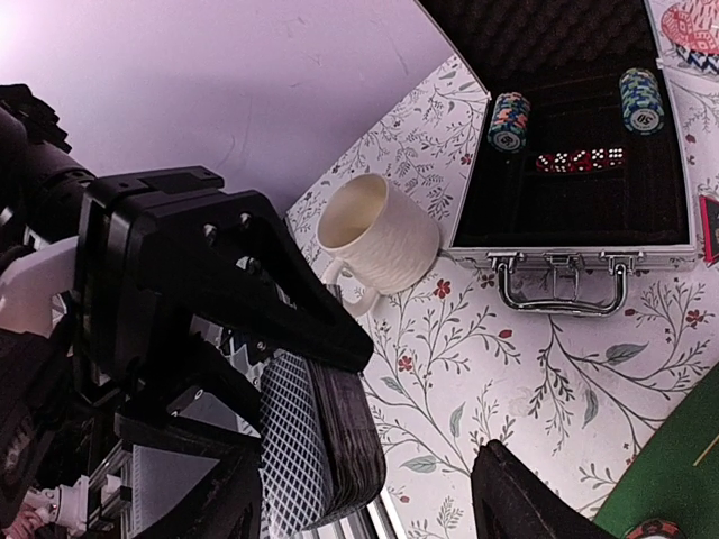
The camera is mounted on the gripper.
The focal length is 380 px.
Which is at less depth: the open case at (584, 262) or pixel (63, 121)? the open case at (584, 262)
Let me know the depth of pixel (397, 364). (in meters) 0.342 m
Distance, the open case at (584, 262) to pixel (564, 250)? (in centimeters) 2.0 cm
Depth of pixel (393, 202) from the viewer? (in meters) 0.334 m
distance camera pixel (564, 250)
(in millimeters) 251 mm
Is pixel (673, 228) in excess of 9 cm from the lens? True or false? true
